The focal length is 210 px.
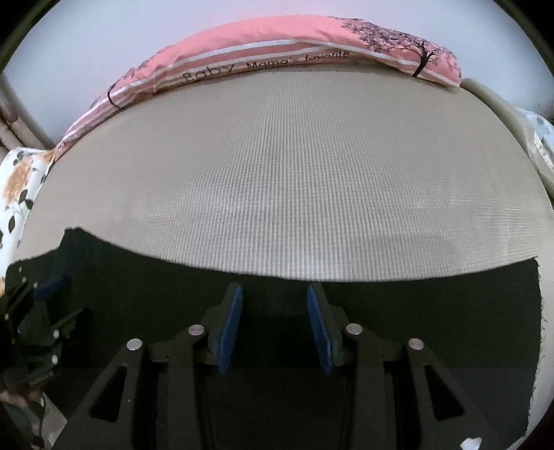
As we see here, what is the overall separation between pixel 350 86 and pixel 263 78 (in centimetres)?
12.7

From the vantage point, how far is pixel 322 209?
149 millimetres

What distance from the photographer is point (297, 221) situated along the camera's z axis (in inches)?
5.84

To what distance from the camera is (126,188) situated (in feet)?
0.657

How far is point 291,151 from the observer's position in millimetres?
178

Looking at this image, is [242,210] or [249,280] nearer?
[249,280]

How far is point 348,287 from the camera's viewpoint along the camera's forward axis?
12.0cm

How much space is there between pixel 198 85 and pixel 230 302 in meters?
0.362

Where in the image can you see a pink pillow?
(277, 45)

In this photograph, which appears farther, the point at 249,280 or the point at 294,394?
the point at 249,280

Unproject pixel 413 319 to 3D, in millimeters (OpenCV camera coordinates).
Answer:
(85, 52, 103)

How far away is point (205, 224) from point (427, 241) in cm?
16.7

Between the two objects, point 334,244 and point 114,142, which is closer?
point 334,244

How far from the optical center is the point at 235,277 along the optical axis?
13.5cm

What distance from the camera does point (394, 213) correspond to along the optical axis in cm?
13.9

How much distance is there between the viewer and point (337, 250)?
0.135 meters

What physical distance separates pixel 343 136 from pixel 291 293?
5.83 inches

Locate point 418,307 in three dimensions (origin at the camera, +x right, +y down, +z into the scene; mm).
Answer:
(89, 45, 106)
